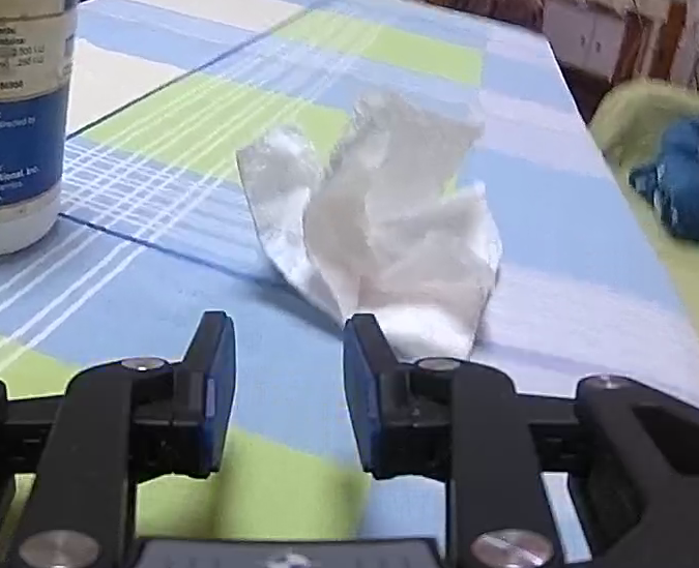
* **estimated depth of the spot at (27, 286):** 9 inches
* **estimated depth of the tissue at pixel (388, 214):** 10 inches
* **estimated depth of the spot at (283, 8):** 29 inches
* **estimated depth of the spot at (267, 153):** 10 inches
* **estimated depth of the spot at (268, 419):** 8 inches
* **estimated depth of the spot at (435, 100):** 23 inches
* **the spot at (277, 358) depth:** 9 inches
